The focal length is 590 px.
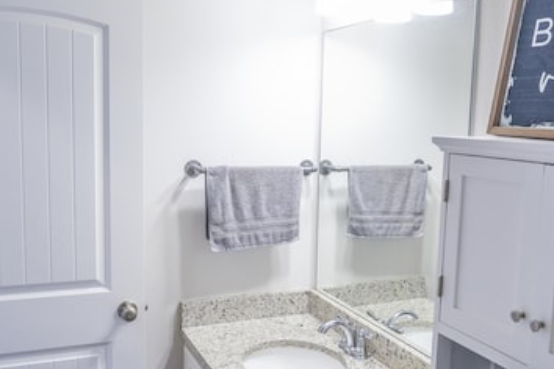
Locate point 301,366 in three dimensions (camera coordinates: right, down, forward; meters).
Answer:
(0.09, 0.64, 2.06)

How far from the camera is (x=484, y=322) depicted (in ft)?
3.66

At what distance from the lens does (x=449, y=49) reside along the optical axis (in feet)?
5.36

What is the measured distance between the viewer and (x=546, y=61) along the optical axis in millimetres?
1188

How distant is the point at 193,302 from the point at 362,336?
0.67 m

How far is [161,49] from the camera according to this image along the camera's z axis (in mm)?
2132

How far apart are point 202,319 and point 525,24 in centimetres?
155

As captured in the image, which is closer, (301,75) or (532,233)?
(532,233)

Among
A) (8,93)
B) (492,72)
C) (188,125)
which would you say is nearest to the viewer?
(492,72)

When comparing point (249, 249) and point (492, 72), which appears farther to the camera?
point (249, 249)

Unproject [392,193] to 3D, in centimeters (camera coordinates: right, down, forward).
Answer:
(38, 3, 193)

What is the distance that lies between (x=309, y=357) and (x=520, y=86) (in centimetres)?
123

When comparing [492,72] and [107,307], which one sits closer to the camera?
[492,72]

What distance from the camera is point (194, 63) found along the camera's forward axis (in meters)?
2.18

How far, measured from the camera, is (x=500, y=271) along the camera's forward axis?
108 cm

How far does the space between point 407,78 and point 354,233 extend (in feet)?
1.97

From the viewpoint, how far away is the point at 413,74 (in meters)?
1.81

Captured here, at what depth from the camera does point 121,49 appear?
6.28 ft

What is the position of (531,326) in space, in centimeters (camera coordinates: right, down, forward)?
(44, 24, 100)

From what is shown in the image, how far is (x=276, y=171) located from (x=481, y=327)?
1197 mm

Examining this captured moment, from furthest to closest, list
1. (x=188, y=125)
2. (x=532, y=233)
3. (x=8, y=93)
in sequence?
(x=188, y=125)
(x=8, y=93)
(x=532, y=233)

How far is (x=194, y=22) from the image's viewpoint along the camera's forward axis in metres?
2.16

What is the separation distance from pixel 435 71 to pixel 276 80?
750mm
